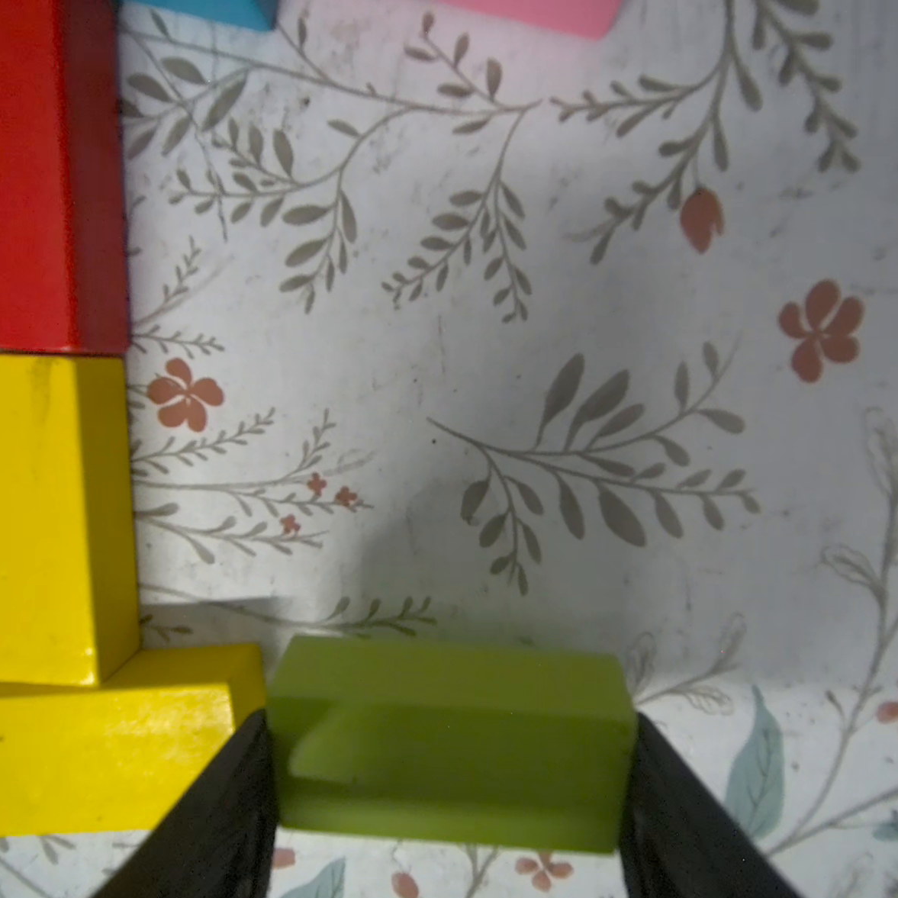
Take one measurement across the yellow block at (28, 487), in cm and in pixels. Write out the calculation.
Physical span ~ 6.1 cm
Opposite edges: (21, 355), (39, 683)
Span in the image = sqrt((39 - 21)**2 + (683 - 355)**2) = 328 px
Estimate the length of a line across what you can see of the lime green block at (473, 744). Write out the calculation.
Physical span ~ 5.8 cm
Opposite edges: (271, 728), (631, 757)
Span in the image = sqrt((631 - 271)**2 + (757 - 728)**2) = 361 px
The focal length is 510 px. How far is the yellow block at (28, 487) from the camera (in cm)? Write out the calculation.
Distance from the camera = focal length * physical span / span in the image = 510 * 6.1 / 328 = 9.5 cm
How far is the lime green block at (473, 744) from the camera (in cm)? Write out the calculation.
Distance from the camera = focal length * physical span / span in the image = 510 * 5.8 / 361 = 8.2 cm
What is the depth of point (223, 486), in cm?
11.0
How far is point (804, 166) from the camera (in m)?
0.100
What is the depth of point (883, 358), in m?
0.104
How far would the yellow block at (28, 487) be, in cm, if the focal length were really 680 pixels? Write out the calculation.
Distance from the camera = focal length * physical span / span in the image = 680 * 6.1 / 328 = 12.6 cm
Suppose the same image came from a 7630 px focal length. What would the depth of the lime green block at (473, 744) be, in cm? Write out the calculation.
Distance from the camera = focal length * physical span / span in the image = 7630 * 5.8 / 361 = 122.6 cm
